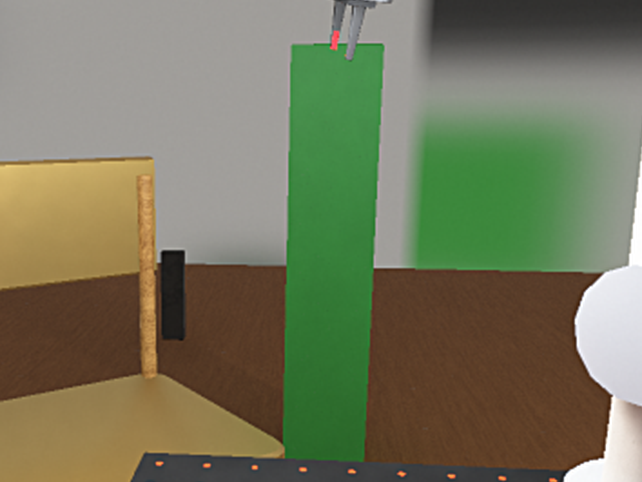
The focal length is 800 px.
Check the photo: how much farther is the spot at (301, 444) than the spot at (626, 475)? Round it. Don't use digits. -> one hundred fifty-five centimetres
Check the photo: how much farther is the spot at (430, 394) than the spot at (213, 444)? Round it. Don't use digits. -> one hundred fifty-seven centimetres
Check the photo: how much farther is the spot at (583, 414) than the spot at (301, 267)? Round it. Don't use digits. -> fifty-five centimetres
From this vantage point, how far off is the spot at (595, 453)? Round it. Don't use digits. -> two hundred twenty-eight centimetres
